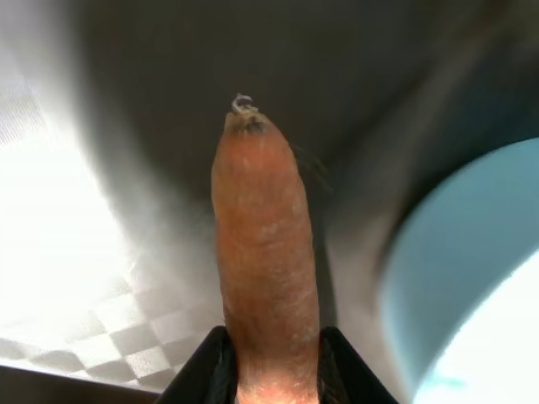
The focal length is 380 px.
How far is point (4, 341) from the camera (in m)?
0.112
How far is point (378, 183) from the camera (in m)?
0.120
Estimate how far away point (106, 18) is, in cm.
7.9
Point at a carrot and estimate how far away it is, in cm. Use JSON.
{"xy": [264, 248], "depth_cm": 8.1}
